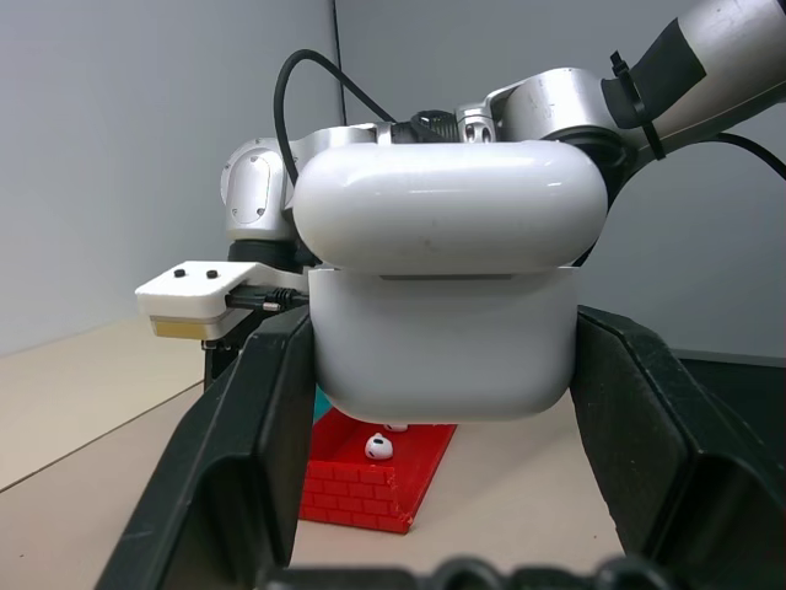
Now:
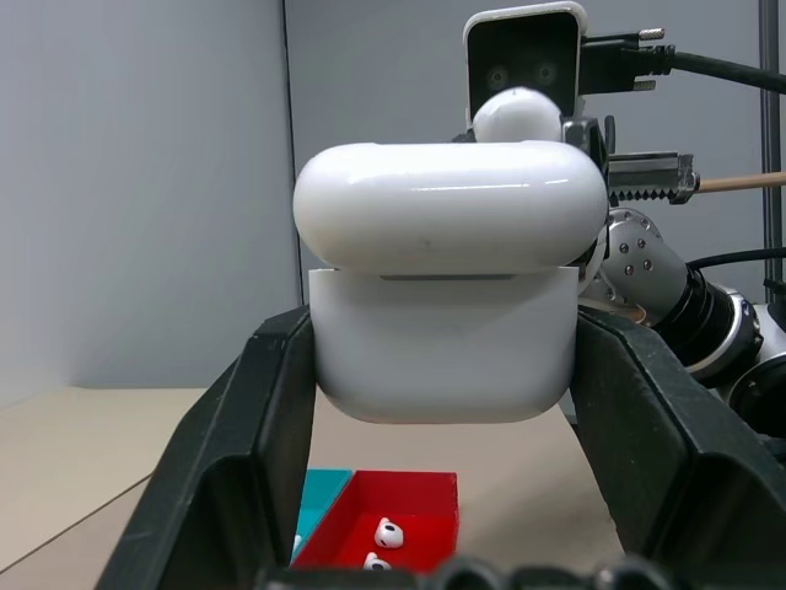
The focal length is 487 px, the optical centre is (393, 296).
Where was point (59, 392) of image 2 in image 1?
[137, 305]
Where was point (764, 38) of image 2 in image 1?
out of view
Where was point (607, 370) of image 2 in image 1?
on the gripper
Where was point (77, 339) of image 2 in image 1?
[149, 259]
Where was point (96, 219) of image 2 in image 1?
[157, 148]
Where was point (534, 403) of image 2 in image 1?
on the gripper
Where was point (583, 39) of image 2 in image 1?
out of view
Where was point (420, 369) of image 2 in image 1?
moved
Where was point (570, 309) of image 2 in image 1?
on the gripper
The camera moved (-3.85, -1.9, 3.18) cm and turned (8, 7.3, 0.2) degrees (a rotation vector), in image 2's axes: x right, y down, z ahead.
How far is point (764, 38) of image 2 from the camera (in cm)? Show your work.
In image 1: out of view, so can't triangulate
Estimated depth ≈ 104.5 cm
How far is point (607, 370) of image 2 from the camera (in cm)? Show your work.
In image 1: it moves with the camera, so can't triangulate
Estimated depth ≈ 7.8 cm
